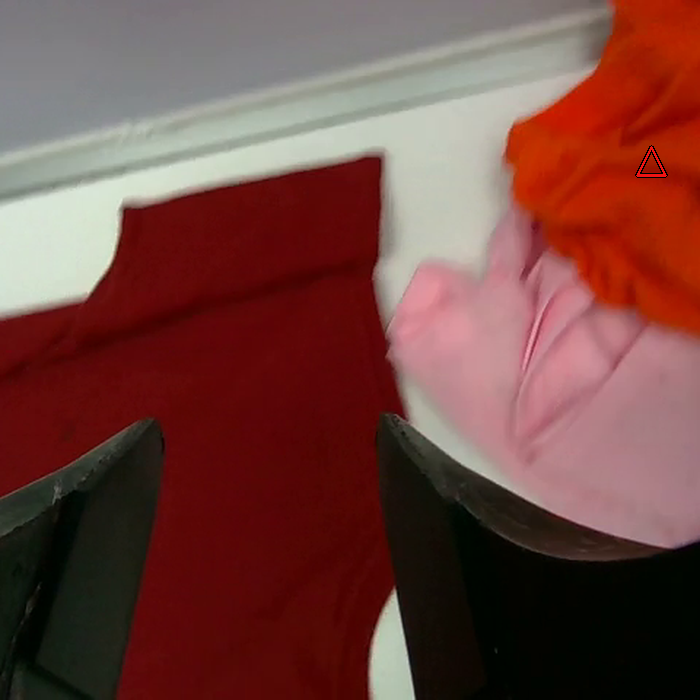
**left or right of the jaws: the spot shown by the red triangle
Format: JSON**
{"estimate": "right"}

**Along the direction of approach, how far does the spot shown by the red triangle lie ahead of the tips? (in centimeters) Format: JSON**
{"estimate_cm": 13.9}

